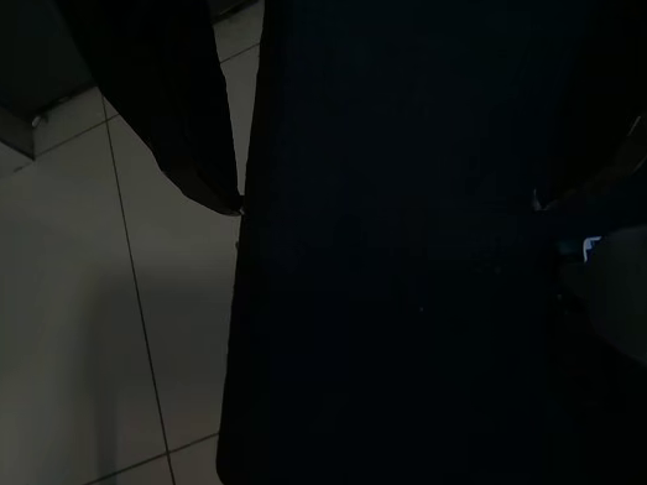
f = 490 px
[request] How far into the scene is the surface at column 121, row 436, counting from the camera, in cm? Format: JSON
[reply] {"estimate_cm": 76.9}
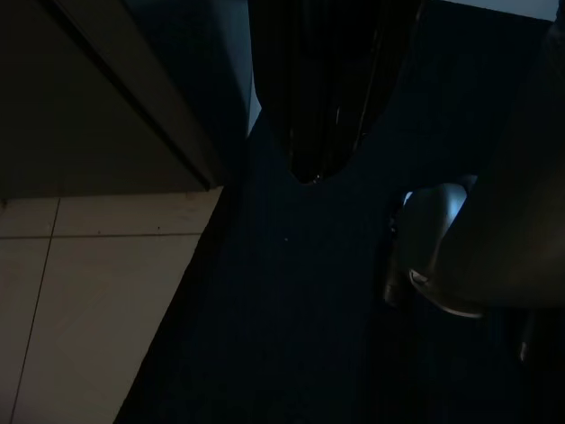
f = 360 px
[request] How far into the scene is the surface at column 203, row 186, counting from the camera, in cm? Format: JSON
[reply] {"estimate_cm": 76.1}
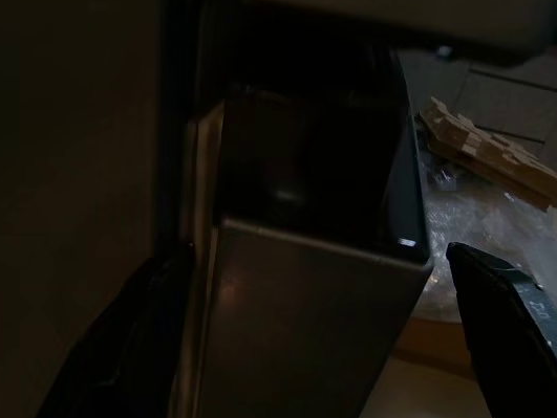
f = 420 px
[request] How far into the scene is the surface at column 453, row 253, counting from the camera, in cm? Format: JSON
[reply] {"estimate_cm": 10.2}
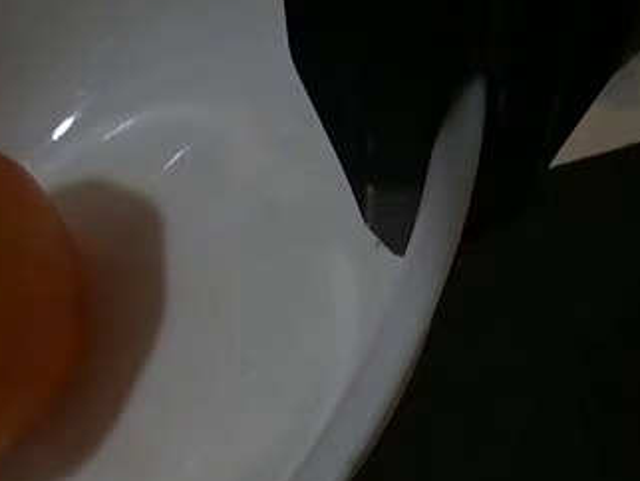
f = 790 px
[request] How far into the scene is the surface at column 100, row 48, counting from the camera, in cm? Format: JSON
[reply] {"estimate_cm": 16.7}
